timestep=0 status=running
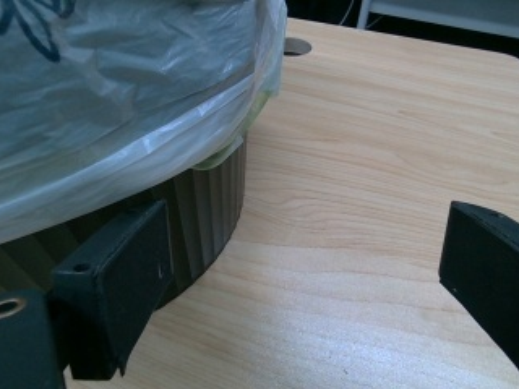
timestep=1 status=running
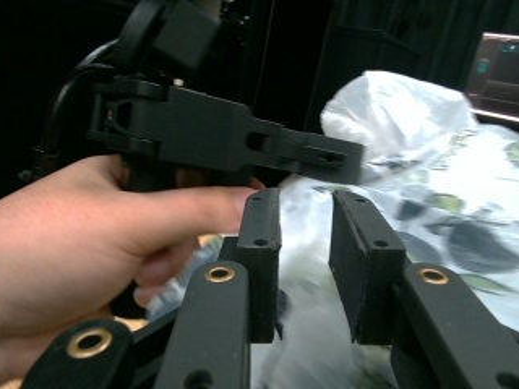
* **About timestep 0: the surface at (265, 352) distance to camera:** 0.158 m
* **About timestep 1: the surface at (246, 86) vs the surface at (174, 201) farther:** the surface at (246, 86)
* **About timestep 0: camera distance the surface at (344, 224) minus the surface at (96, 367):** 0.142 m
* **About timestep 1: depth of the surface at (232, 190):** 0.164 m
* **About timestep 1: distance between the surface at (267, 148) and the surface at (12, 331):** 0.126 m
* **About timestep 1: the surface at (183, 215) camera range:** 0.148 m
